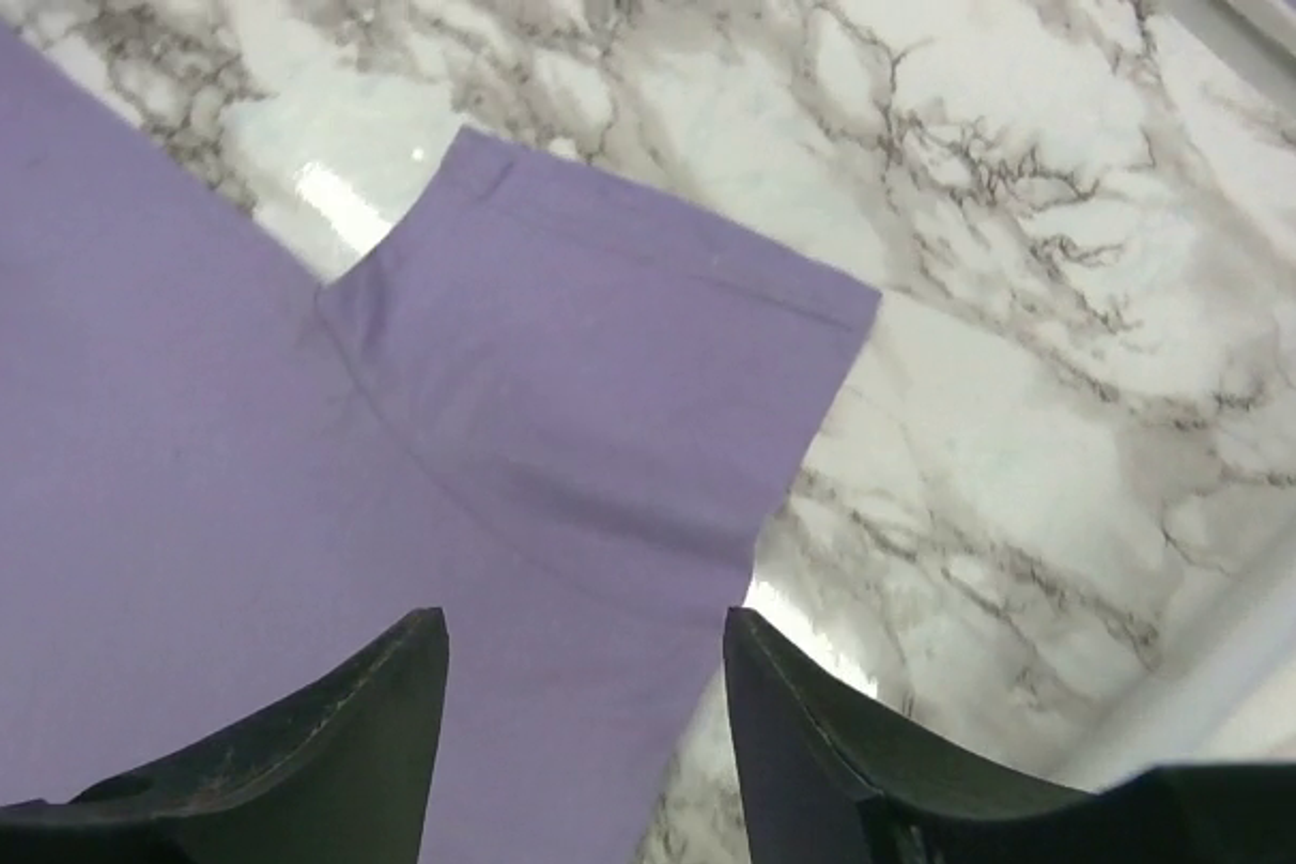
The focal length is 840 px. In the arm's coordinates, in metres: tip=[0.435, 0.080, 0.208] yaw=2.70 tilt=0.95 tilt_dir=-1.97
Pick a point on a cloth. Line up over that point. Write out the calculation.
Cloth: pixel (210, 465)
Where the gripper would land: (633, 604)
Gap right in the picture ≈ -0.179 m
Gap up in the picture ≈ 0.060 m
Picture right, in the arm's axes = (cos(yaw), sin(yaw)) = (cos(2.70), sin(2.70)) = (-0.904, 0.427)
Picture up, in the arm's axes = (-sin(yaw), cos(yaw)) = (-0.427, -0.904)
Move = gap right * picture right + gap up * picture up = -0.179 * (-0.904, 0.427) + 0.060 * (-0.427, -0.904) = (0.136, -0.131) m
New position = tip + move = (0.435, 0.080) + (0.136, -0.131) = (0.571, -0.051) m
Length of the move = sqrt(0.136^2 + (-0.131)^2) = 0.189 m
Lined up before the move (within 0.02 m)? 0.189 >= 0.02, so no
